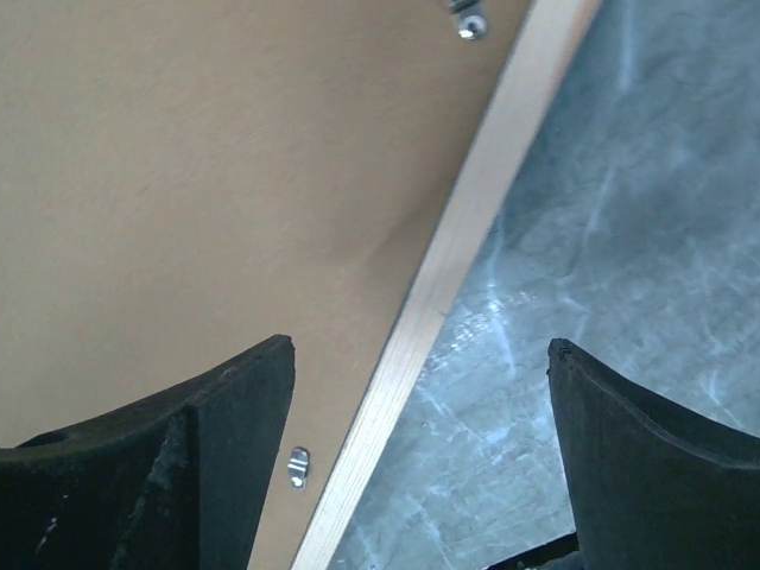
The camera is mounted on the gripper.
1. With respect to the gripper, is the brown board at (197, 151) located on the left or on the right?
left
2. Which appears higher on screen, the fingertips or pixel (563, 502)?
the fingertips
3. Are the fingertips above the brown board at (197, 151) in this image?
no
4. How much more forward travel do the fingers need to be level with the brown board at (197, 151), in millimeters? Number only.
68
